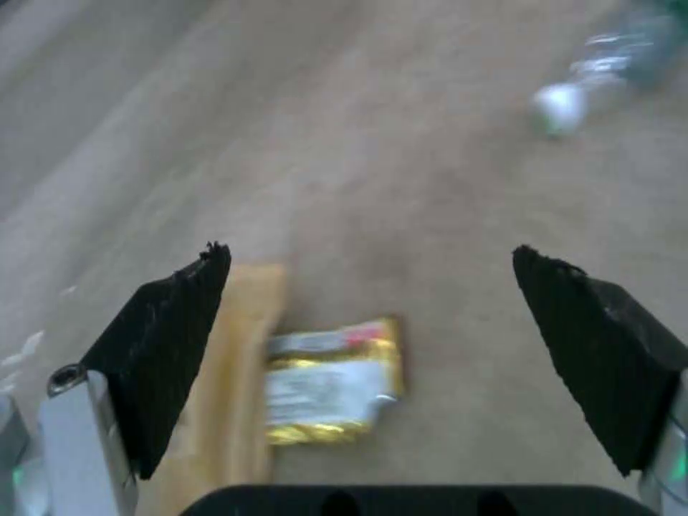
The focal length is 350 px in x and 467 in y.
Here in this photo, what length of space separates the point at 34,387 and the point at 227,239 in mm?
210

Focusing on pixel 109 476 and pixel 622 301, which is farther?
pixel 622 301

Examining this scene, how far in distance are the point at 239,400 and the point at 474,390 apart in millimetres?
184

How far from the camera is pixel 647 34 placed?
0.32 metres

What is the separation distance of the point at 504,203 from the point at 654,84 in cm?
18.7

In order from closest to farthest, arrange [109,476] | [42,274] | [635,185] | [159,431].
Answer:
[109,476] → [159,431] → [635,185] → [42,274]

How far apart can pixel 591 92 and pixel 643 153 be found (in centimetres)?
6.9

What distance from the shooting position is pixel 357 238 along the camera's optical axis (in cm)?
33.8

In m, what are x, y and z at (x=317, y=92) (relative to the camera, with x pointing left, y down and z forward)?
(0.030, -0.150, 0.415)

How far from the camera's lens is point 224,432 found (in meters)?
0.25

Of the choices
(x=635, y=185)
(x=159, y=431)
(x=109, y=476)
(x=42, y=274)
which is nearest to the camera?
(x=109, y=476)

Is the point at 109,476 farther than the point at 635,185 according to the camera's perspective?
No

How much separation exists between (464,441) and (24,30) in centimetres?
77.2

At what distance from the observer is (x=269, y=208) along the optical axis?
1.202 ft

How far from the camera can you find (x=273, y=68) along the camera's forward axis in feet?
1.45

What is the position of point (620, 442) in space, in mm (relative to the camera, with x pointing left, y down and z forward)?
(-65, 32, 81)

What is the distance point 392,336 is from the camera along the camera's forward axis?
0.30 m

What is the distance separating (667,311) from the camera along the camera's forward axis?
0.27m

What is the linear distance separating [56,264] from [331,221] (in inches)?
12.18

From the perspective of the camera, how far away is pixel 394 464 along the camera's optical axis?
26.4cm

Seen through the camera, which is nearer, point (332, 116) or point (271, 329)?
point (271, 329)

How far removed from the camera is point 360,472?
266 millimetres

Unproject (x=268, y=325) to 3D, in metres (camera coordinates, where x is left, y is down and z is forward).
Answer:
(0.063, 0.042, 0.296)
